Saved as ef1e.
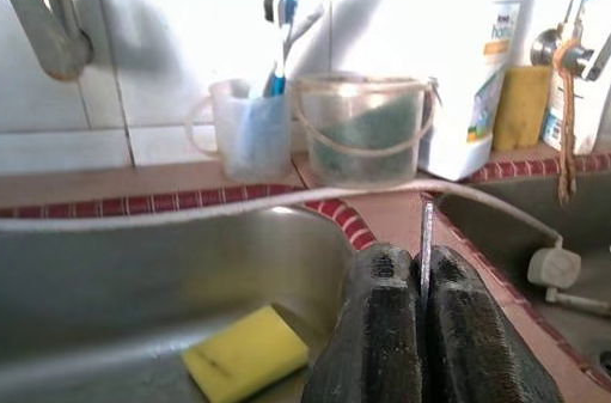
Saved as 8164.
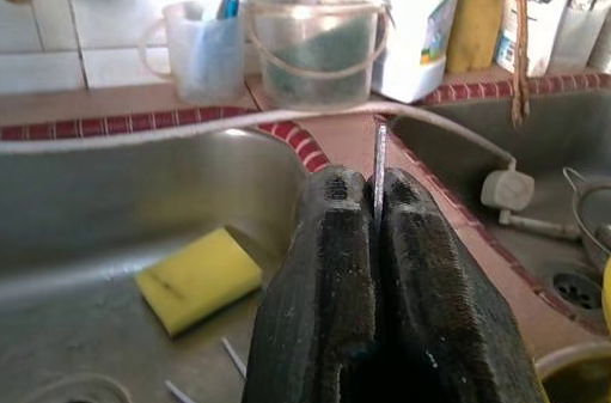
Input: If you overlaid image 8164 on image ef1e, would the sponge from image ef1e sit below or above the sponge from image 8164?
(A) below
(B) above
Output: (A) below
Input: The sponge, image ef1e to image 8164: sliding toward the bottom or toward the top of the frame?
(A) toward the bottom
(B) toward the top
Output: (B) toward the top
